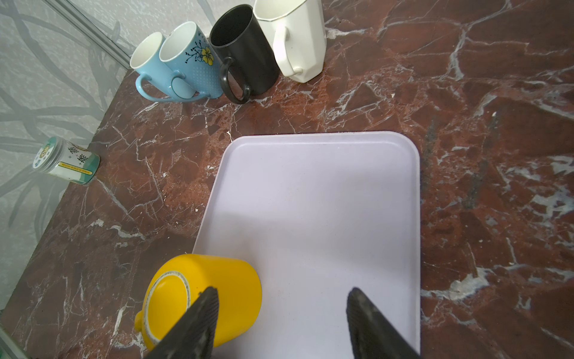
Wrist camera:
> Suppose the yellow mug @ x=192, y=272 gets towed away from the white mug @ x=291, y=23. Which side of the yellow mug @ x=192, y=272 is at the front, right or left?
left
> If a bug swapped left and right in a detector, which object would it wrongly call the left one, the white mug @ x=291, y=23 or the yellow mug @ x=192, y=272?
the white mug
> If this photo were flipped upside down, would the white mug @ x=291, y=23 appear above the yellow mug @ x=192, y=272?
no
